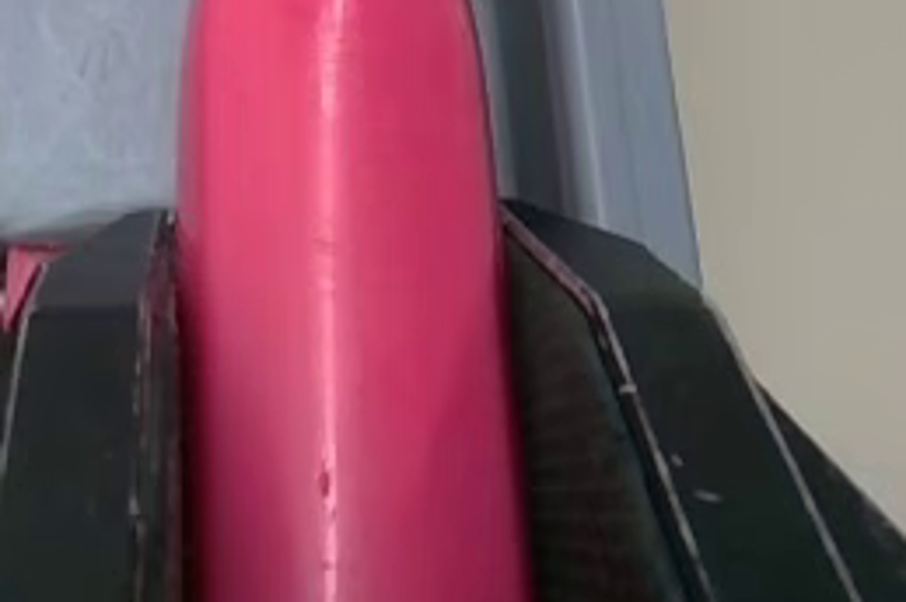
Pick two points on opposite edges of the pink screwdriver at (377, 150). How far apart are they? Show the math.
True size ≈ 1.9 cm
Edges: (184, 154), (488, 148)
Size in pixels = √((488 − 184)² + (154 − 148)²) = 304 px
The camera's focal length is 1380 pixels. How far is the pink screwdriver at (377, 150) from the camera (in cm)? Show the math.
Depth = focal length × true size / size in pixels = 1380 × 1.9 / 304 = 8.6 cm
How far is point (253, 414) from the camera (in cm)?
7.7
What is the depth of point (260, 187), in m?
0.083
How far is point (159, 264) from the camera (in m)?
0.085
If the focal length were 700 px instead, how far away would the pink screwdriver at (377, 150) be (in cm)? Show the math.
Depth = focal length × true size / size in pixels = 700 × 1.9 / 304 = 4.4 cm
